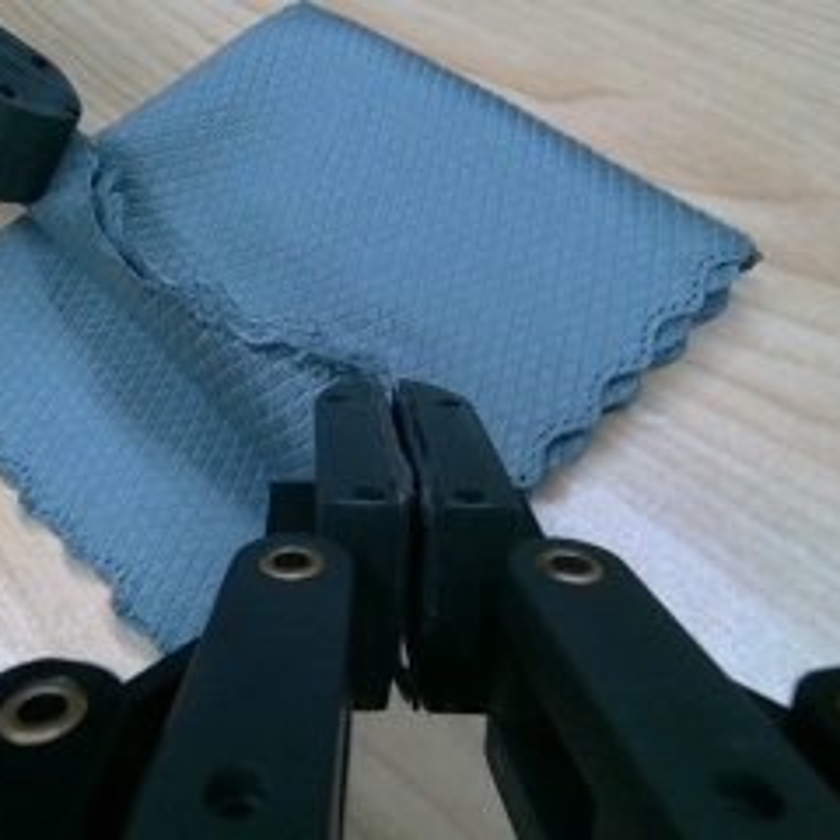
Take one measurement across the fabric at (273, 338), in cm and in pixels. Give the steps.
Real size: about 12.2 cm
Edges: (46, 520), (542, 125)
Apparent size = sqrt((542 - 46)^2 + (520 - 125)^2) = 634 px
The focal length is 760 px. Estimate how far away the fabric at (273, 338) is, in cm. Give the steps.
Depth = focal length * real size / apparent size = 760 * 12.2 / 634 = 14.6 cm
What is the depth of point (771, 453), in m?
0.125
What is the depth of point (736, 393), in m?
0.131
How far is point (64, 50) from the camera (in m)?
0.211
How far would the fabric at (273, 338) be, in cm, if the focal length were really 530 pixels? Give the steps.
Depth = focal length * real size / apparent size = 530 * 12.2 / 634 = 10.2 cm
